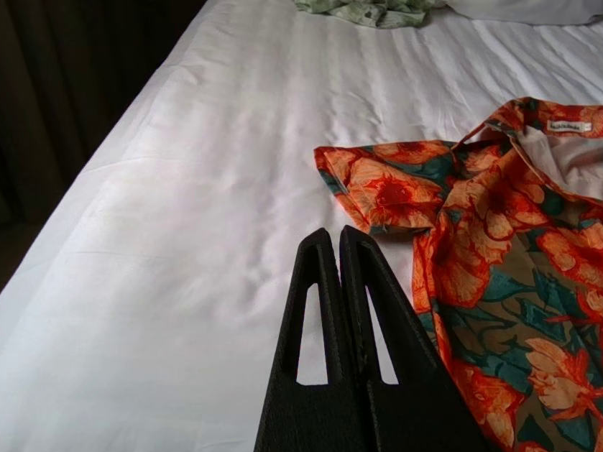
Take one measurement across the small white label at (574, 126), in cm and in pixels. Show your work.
Physical size ≈ 5.8 cm
Opposite edges: (549, 125), (591, 127)
Size in pixels = √((591 − 549)² + (127 − 125)²) = 42 px
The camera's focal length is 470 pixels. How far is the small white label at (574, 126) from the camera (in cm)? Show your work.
Distance from the camera = focal length × physical size ÷ size in pixels = 470 × 5.8 ÷ 42 = 64.9 cm
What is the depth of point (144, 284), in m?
0.35
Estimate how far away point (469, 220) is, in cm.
46.2
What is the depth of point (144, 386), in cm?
28.5
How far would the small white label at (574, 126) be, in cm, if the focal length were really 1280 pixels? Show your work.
Distance from the camera = focal length × physical size ÷ size in pixels = 1280 × 5.8 ÷ 42 = 176.8 cm
